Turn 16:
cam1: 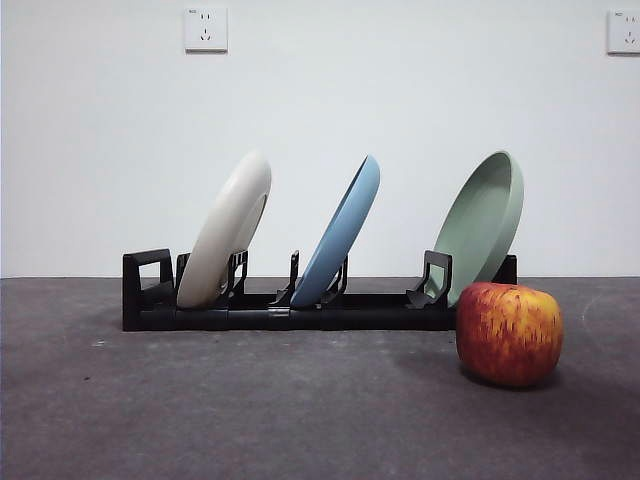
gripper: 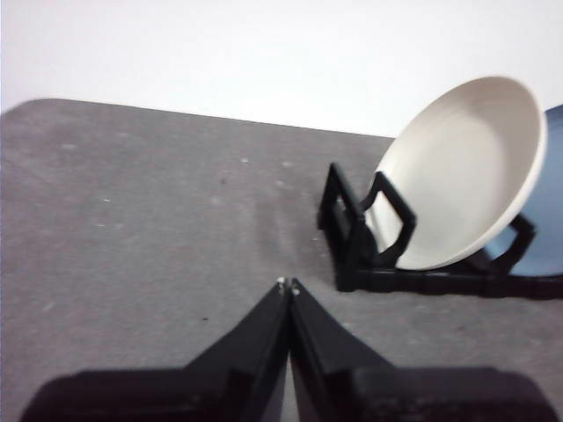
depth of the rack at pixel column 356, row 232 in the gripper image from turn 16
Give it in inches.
13.4 in
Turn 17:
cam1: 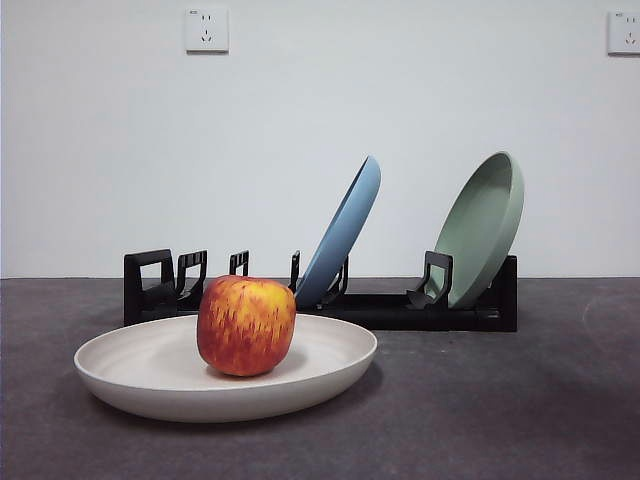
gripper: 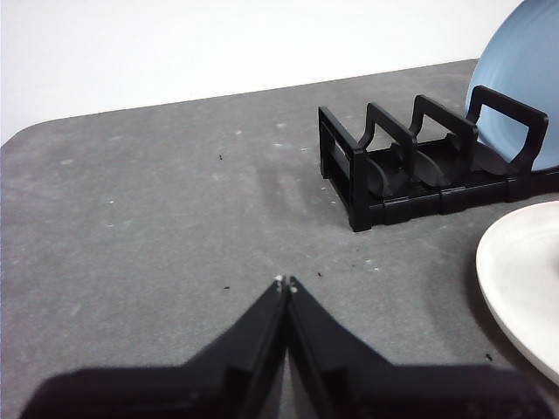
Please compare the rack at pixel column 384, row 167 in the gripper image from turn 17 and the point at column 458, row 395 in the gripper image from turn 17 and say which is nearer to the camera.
the point at column 458, row 395 in the gripper image from turn 17
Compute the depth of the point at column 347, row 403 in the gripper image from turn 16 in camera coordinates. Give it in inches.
2.1 in
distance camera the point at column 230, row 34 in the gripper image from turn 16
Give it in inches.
27.3 in
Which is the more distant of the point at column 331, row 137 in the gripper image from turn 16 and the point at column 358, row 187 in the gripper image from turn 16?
the point at column 331, row 137 in the gripper image from turn 16
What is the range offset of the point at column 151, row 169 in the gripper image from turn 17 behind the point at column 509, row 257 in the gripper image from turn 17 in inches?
7.9 in
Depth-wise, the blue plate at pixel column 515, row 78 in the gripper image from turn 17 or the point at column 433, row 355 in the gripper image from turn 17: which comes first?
the point at column 433, row 355 in the gripper image from turn 17
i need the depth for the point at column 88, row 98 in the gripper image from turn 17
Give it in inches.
28.0 in
